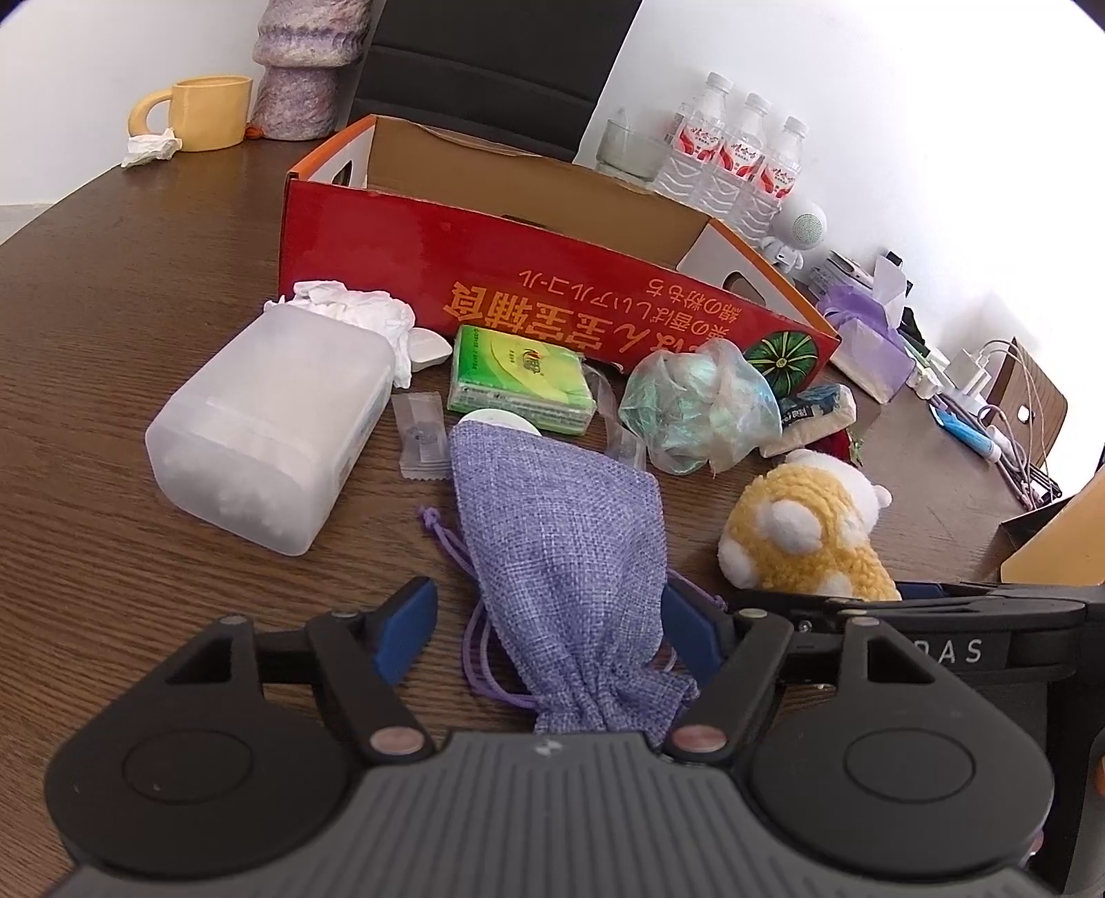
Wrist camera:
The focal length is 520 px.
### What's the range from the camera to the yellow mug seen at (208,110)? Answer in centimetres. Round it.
~35 cm.

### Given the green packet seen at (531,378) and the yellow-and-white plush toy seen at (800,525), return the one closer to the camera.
The yellow-and-white plush toy.

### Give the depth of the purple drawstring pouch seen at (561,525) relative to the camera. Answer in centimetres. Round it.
~16 cm.

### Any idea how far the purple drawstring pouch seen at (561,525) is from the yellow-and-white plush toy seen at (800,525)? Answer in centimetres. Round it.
~10 cm.

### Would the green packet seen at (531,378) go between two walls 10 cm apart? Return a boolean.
True

